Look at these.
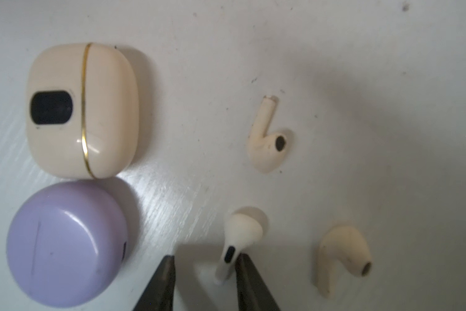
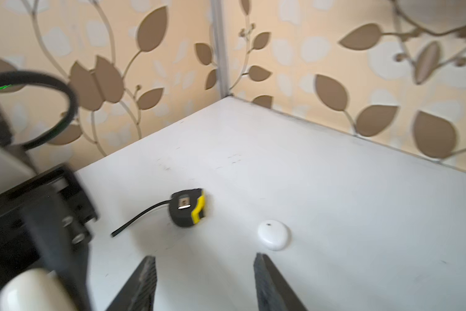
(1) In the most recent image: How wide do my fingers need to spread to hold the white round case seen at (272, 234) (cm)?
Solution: 5.3
